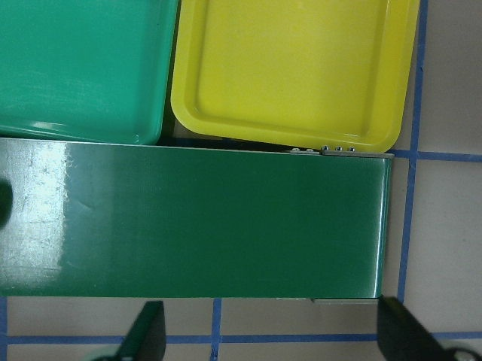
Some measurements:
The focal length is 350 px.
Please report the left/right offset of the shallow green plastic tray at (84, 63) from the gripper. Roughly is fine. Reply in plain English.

The lateral offset of the shallow green plastic tray at (84, 63) from the gripper fingertips is 187 mm left.

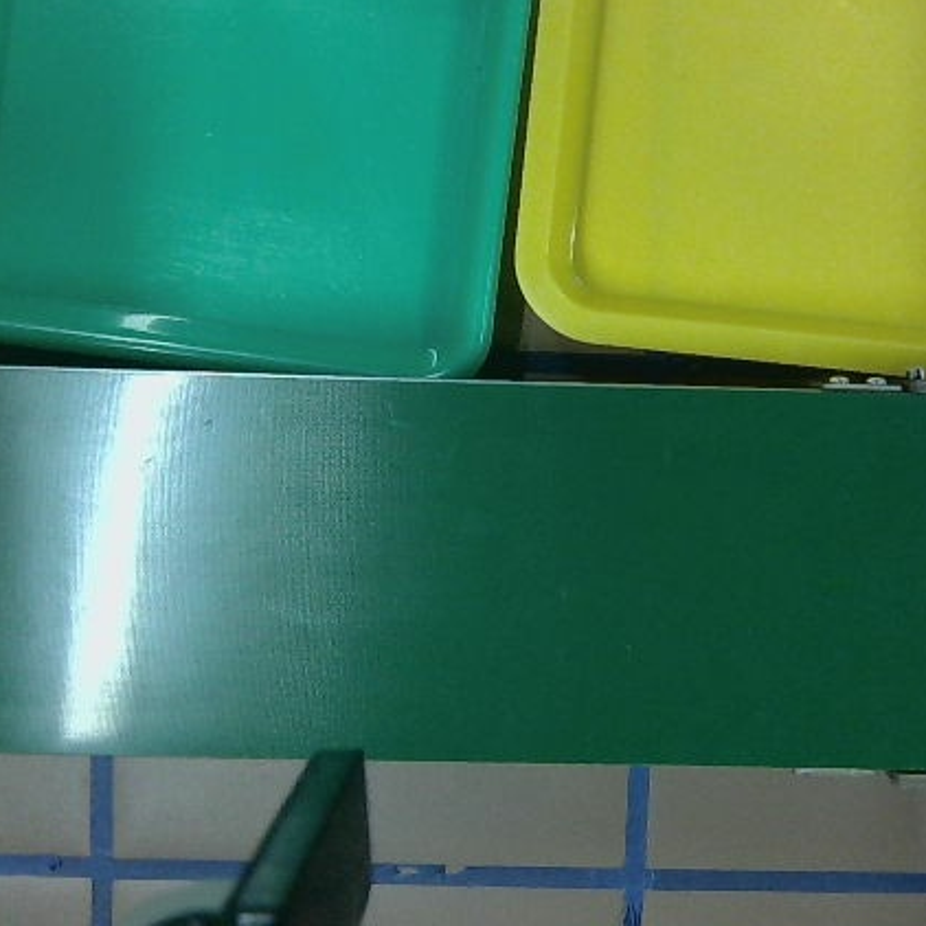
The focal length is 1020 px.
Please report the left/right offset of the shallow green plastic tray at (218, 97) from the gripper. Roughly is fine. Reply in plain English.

The lateral offset of the shallow green plastic tray at (218, 97) from the gripper fingertips is 180 mm left.

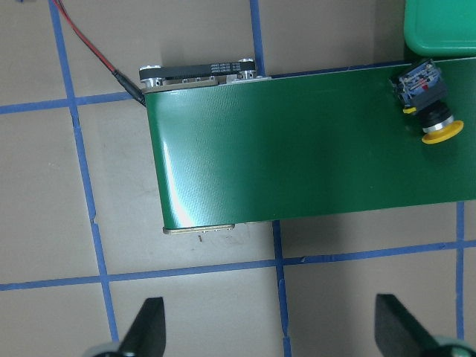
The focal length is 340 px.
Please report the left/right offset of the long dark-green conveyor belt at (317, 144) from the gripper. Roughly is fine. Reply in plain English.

The lateral offset of the long dark-green conveyor belt at (317, 144) from the gripper fingertips is 68 mm right.

